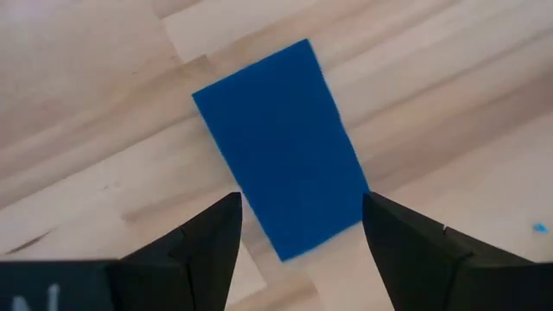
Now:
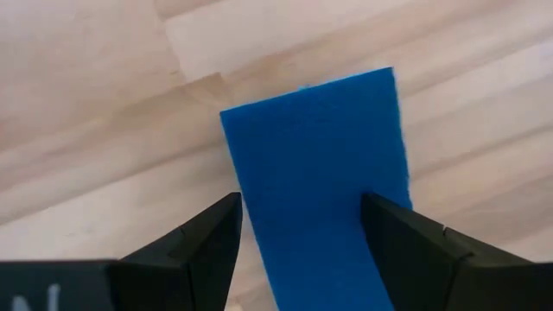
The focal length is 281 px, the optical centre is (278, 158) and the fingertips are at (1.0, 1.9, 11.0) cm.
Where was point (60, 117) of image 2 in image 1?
[90, 96]
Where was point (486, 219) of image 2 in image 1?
[413, 153]
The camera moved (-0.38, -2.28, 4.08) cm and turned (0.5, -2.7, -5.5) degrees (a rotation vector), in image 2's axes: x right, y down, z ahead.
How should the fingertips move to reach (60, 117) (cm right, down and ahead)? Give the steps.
Same point in image 1: (90, 96)
Lens distortion: small
With the camera's turn undone = (90, 96) rotated by (-0.5, 2.7, 5.5) degrees = (115, 84)
Shift in x = 115 - 60 = 55 px
Pixels from centre = 115 - 278 = -163 px
Depth = (focal length * move right - pixels from centre * move ahead) / shift = (281 * (-0.38) - (-163) * 4.08) / 55 = (-106.78 - (-665.04)) / 55 = 558.26 / 55 = 10.2 cm
Right of the camera ~ -8.1 cm
Down from the camera ~ -1.5 cm
From the fingertips = (right, down, depth) - fingertips = (-8.1, -1.5, 10.2) - (1.0, 1.9, 11.0) = (-9.1, -3.4, -0.8) cm
Is that point where the fingertips would close? no
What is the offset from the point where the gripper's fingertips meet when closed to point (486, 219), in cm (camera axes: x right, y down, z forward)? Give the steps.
Same point in image 1: (413, 153)
Lens distortion: small
With the camera's turn undone = (413, 153) rotated by (-0.5, 2.7, 5.5) degrees = (429, 169)
Shift in x = 429 - 486 = -57 px
Pixels from centre = 429 - 278 = 151 px
Depth = (focal length * move right - pixels from centre * move ahead) / shift = (281 * (-0.38) - 151 * 4.08) / (-57) = (-106.78 - 616.08) / (-57) = -722.86 / (-57) = 12.7 cm
Right of the camera = (x - centre x) * depth / focal length = (486 - 278) * 12.7 / 281 = 9.4 cm
Down from the camera = (y - centre y) * depth / focal length = (219 - 158) * 12.7 / 281 = 2.8 cm
From the fingertips = (right, down, depth) - fingertips = (9.4, 2.8, 12.7) - (1.0, 1.9, 11.0) = (8.4, 0.9, 1.7) cm
Is that point where the fingertips would close? no
